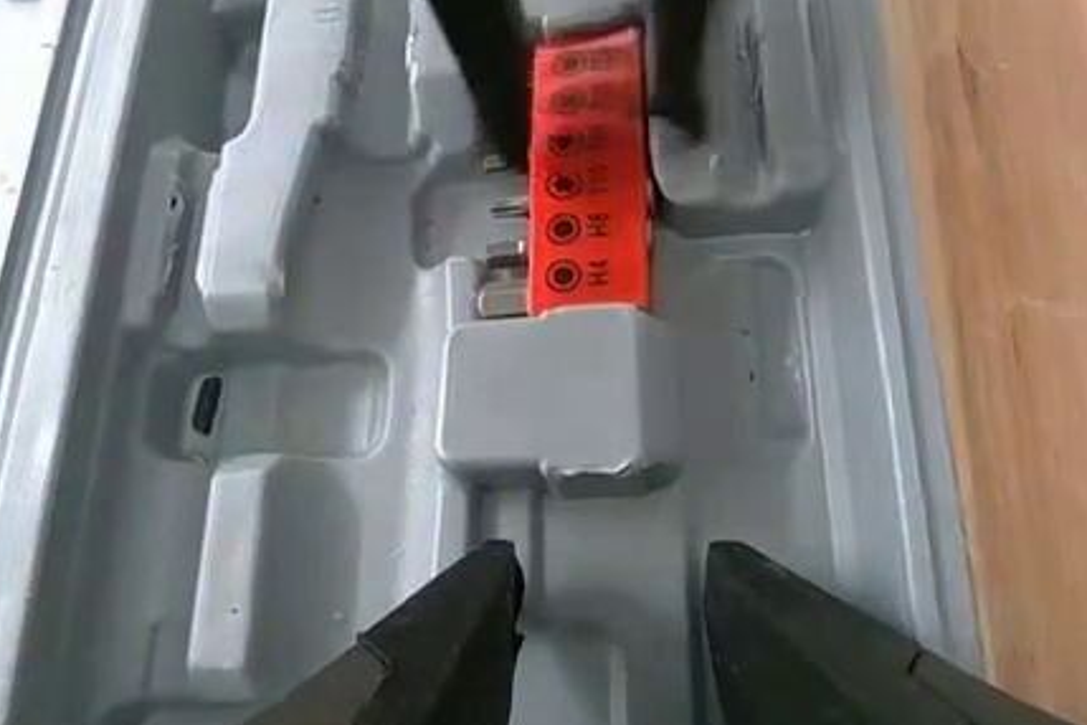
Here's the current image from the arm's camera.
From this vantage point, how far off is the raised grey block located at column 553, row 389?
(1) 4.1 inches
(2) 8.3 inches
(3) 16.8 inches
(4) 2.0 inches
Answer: 1
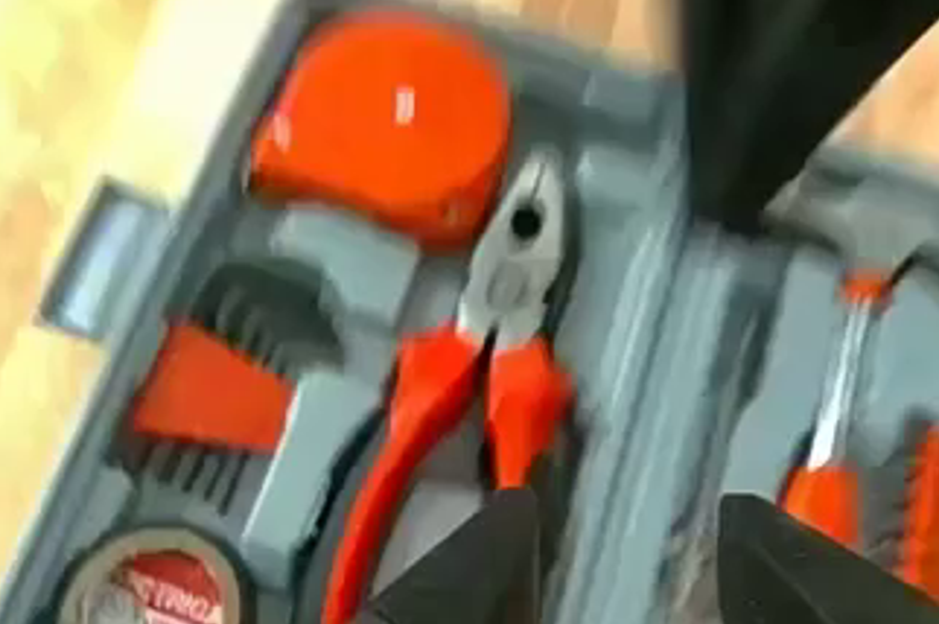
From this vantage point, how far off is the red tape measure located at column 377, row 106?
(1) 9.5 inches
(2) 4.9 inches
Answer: 1
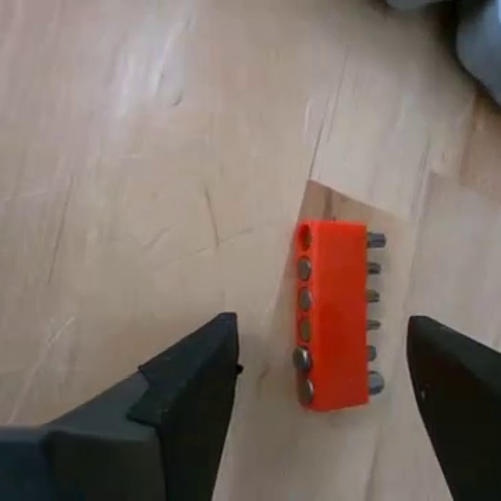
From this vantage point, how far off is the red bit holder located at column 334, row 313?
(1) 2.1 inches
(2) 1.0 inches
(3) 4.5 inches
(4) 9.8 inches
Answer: 3
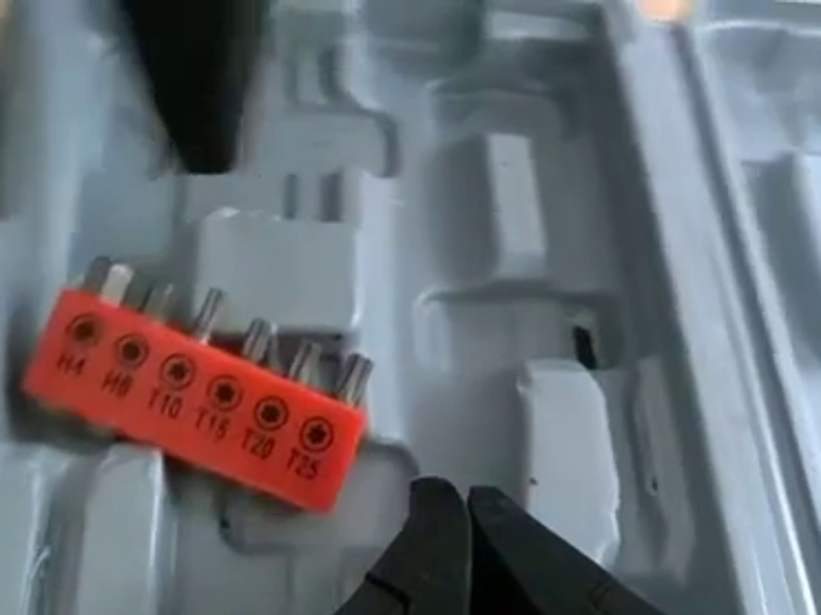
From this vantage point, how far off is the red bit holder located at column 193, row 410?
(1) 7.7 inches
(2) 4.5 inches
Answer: 2
